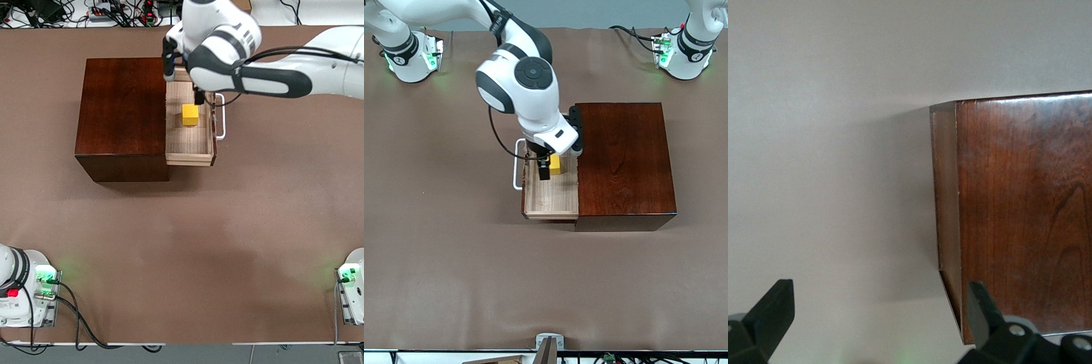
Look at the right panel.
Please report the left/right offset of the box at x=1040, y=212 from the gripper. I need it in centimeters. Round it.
right 20
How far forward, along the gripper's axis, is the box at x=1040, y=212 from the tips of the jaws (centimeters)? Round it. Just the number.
22
